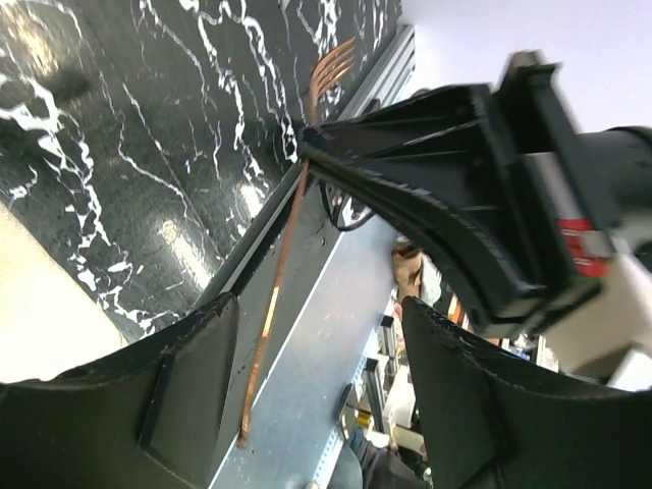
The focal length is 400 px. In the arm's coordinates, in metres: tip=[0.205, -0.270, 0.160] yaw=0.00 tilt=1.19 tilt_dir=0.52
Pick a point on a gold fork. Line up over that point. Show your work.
Gold fork: pixel (336, 63)
Spot straight below the gripper: (62, 236)
Offset right in the picture ≈ 0.337 m
Offset up in the picture ≈ 0.100 m
Picture right, in the arm's axes = (cos(yaw), sin(yaw)) = (cos(0.00), sin(0.00)) = (1.000, 0.000)
Picture up, in the arm's axes = (-sin(yaw), cos(yaw)) = (0.000, 1.000)
Move = offset right × picture right + offset up × picture up = 0.337 × (1.000, 0.000) + 0.100 × (0.000, 1.000) = (0.337, 0.100) m
New position = tip + move = (0.205, -0.270) + (0.337, 0.100) = (0.542, -0.170) m
Distance to move = √(0.337² + 0.100²) = 0.352 m
Already lined up (within 0.02 m)? 0.352 ≥ 0.02, so no
